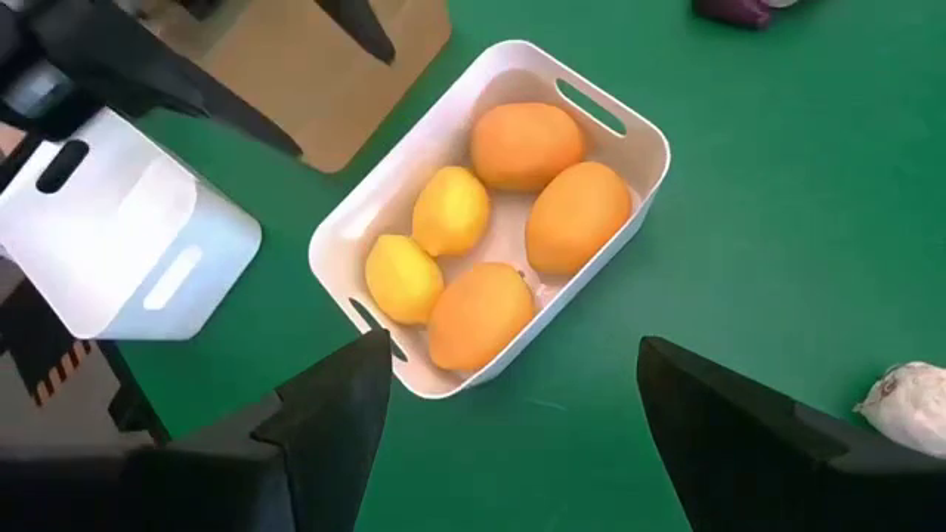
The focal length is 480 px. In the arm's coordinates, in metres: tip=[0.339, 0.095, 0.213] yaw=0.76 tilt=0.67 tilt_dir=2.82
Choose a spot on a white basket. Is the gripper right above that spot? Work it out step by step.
White basket: pixel (513, 74)
Going straight down, the gripper lands at: (612, 367)
Gap right in the image ≈ -0.045 m
Gap up in the image ≈ 0.186 m
Image right, in the arm's axes = (cos(yaw), sin(yaw)) = (cos(0.76), sin(0.76)) = (0.725, 0.689)
Image up, in the arm's axes = (-sin(yaw), cos(yaw)) = (-0.689, 0.725)
Move = gap right * image right + gap up * image up = -0.045 * (0.725, 0.689) + 0.186 * (-0.689, 0.725) = (-0.161, 0.104) m
New position = tip + move = (0.339, 0.095) + (-0.161, 0.104) = (0.178, 0.199) m
Length of the move = sqrt((-0.161)^2 + 0.104^2) = 0.192 m
Lined up (within 0.02 m)? 0.192 >= 0.02, so no
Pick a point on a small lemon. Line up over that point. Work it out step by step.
Small lemon: pixel (451, 207)
Going straight down, the gripper lands at: (612, 367)
Gap right in the image ≈ -0.090 m
Gap up in the image ≈ 0.102 m
Image right, in the arm's axes = (cos(yaw), sin(yaw)) = (cos(0.76), sin(0.76)) = (0.725, 0.689)
Image up, in the arm's axes = (-sin(yaw), cos(yaw)) = (-0.689, 0.725)
Move = gap right * image right + gap up * image up = -0.090 * (0.725, 0.689) + 0.102 * (-0.689, 0.725) = (-0.136, 0.012) m
New position = tip + move = (0.339, 0.095) + (-0.136, 0.012) = (0.203, 0.107) m
Length of the move = sqrt((-0.136)^2 + 0.012^2) = 0.137 m
Lined up before moving (within 0.02 m)? 0.137 >= 0.02, so no
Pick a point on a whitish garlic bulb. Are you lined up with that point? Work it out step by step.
Whitish garlic bulb: pixel (902, 407)
Going straight down, the gripper lands at: (612, 367)
Gap right in the image ≈ 0.140 m
Gap up in the image ≈ -0.021 m
Image right, in the arm's axes = (cos(yaw), sin(yaw)) = (cos(0.76), sin(0.76)) = (0.725, 0.689)
Image up, in the arm's axes = (-sin(yaw), cos(yaw)) = (-0.689, 0.725)
Move = gap right * image right + gap up * image up = 0.140 * (0.725, 0.689) + (-0.021) * (-0.689, 0.725) = (0.116, 0.081) m
New position = tip + move = (0.339, 0.095) + (0.116, 0.081) = (0.455, 0.176) m
Length of the move = sqrt(0.116^2 + 0.081^2) = 0.141 m
Lined up (within 0.02 m)? 0.141 >= 0.02, so no
